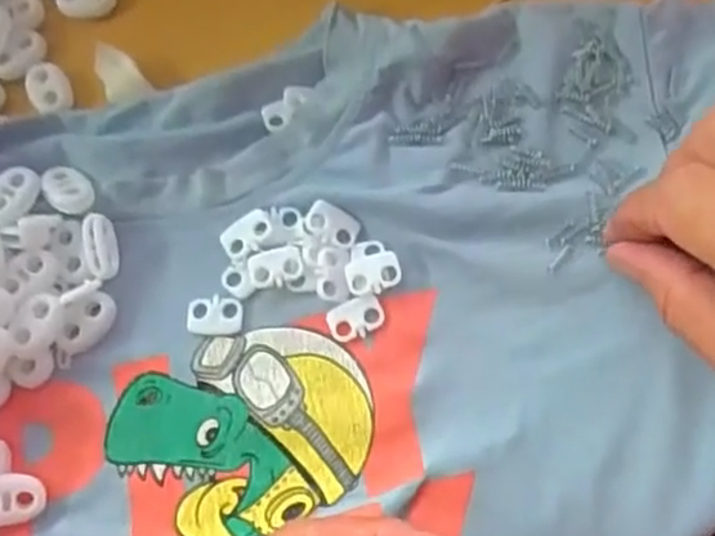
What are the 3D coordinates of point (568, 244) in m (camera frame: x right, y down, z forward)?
(0.071, -0.008, 0.277)

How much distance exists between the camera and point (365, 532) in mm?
212

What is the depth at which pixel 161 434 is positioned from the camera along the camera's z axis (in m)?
0.271

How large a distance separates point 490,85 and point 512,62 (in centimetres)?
1.2

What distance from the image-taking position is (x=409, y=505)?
25.5 cm

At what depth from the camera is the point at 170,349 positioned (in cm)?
27.9

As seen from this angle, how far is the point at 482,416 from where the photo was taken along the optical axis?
26.3 cm

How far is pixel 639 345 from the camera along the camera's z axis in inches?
10.48

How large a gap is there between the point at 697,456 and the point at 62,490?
0.201 metres

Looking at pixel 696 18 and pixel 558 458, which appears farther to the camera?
pixel 696 18

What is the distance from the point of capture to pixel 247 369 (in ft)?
0.903

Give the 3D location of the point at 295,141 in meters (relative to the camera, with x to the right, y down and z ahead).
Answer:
(-0.022, -0.045, 0.294)

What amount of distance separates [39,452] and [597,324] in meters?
0.187

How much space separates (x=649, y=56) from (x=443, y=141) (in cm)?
8.0

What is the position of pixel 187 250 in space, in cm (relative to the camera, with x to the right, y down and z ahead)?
(-5.9, -0.6, 28.8)

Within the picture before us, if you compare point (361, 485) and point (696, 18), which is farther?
point (696, 18)

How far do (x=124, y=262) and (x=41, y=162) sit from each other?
0.155 feet

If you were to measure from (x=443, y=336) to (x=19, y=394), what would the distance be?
0.142 m

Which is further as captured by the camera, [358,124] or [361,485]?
[358,124]

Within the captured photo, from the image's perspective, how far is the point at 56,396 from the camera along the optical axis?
0.903ft

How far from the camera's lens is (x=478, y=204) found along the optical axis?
281 millimetres
